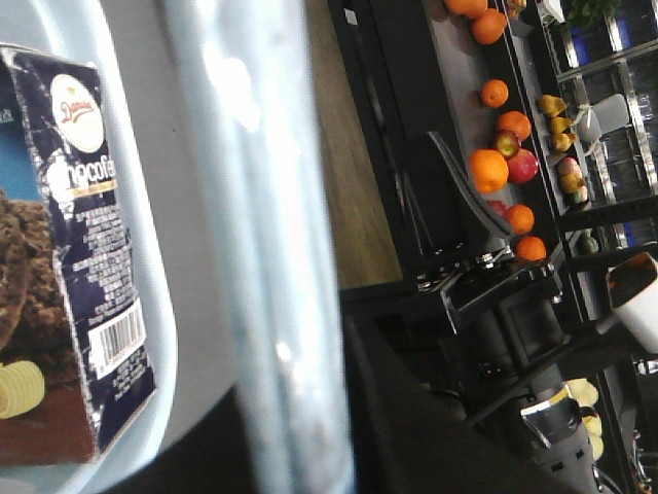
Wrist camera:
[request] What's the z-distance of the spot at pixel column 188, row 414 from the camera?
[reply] 12.1 in
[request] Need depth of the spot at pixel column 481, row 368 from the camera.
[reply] 10.3 in
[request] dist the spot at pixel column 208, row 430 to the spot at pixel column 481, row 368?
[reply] 8.5 in
